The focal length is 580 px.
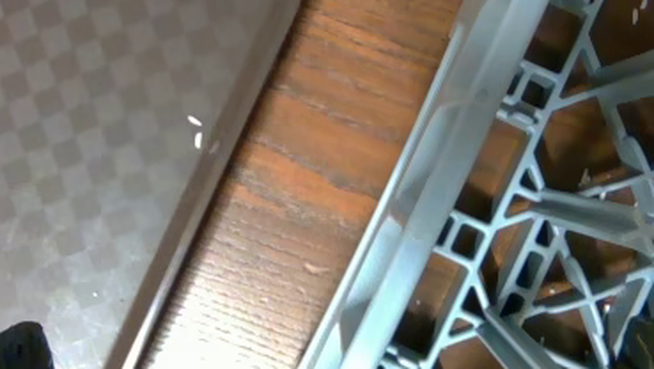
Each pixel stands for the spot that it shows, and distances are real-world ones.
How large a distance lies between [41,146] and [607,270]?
249mm

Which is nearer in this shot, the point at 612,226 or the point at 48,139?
the point at 612,226

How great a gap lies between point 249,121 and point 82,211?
8.5 centimetres

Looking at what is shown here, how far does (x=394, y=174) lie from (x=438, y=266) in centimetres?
4.4

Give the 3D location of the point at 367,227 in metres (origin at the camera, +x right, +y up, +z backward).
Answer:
(0.017, -0.018, -0.247)

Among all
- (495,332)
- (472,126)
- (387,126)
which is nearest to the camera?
(472,126)

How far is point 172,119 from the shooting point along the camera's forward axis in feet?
0.83

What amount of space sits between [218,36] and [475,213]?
0.14 m

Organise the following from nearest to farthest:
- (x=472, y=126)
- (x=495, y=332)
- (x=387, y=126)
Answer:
1. (x=472, y=126)
2. (x=495, y=332)
3. (x=387, y=126)

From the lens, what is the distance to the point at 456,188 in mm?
150

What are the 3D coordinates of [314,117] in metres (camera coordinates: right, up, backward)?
(-0.005, 0.029, -0.252)

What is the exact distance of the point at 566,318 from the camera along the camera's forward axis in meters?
0.24

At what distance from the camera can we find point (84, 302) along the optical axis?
0.846 ft

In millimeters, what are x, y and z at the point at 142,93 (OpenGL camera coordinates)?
(-82, 41, -253)

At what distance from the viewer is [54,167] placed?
256 millimetres

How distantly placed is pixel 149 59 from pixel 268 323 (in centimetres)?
12.8

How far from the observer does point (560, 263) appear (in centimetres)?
23.4

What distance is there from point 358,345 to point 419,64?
0.454ft

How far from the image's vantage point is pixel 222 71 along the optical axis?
25.1cm

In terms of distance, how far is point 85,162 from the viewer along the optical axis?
10.06 inches

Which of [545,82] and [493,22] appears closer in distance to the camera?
[493,22]

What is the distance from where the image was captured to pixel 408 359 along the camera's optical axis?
233mm

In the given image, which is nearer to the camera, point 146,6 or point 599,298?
point 599,298
